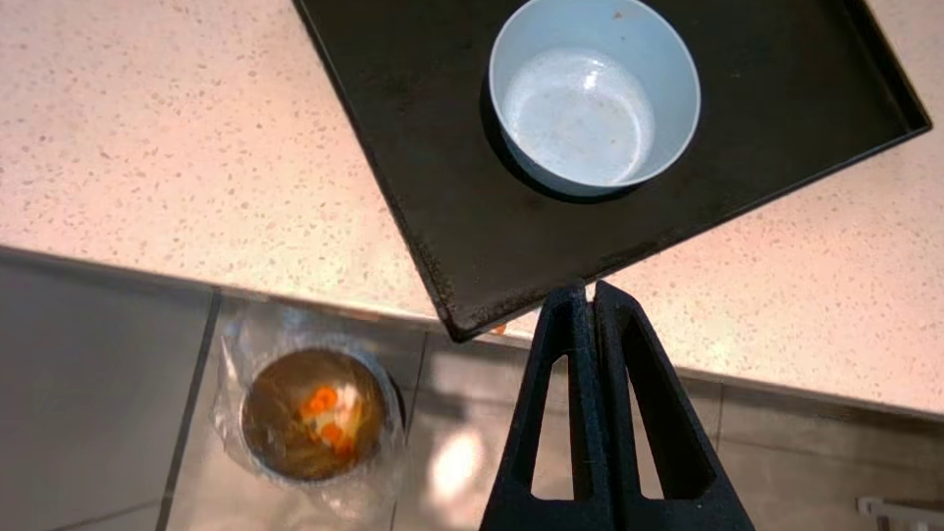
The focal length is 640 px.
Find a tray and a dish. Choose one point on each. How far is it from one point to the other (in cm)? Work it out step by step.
Tray: at (789, 92), depth: about 42.1 cm
Dish: at (594, 88), depth: about 39.1 cm
Difference across the image: about 13.2 cm
Depth difference = 42.1 - 39.1 = 3.0 cm
Distance = sqrt(difference across the image^2 + depth difference^2) = sqrt(13.2^2 + 3.0^2) = 13.5 cm
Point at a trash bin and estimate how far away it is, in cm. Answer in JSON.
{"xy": [315, 416], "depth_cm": 89.0}
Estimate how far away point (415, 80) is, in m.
0.371
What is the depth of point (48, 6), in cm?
33.8
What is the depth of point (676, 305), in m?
0.387
